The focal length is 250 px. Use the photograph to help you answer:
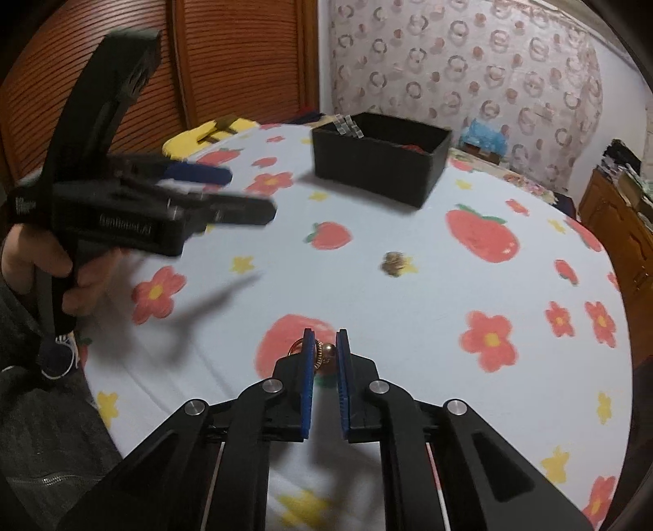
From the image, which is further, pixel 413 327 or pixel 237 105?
pixel 237 105

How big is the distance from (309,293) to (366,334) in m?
0.046

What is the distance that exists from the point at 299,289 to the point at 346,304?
0.032 meters

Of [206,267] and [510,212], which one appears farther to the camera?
[510,212]

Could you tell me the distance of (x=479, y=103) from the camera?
51.79 inches

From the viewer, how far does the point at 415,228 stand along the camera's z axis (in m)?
0.204

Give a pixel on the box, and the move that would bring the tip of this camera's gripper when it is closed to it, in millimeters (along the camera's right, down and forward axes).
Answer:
(379, 172), offset (51, -135, 93)

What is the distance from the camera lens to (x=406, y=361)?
0.419ft

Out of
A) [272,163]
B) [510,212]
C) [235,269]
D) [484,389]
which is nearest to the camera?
[484,389]

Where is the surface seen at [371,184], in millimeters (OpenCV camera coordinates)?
(46, -91, 237)

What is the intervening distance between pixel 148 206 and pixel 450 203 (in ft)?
0.845

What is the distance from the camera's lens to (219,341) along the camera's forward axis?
138mm

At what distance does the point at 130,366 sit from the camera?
12.2 cm

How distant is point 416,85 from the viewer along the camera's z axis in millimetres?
1486

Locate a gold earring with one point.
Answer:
(322, 354)

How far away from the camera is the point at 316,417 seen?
11.0cm

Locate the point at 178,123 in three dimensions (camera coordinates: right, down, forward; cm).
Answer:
(-56.4, -58.3, 70.8)

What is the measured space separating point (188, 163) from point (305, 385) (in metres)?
0.191

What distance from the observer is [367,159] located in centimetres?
21.8
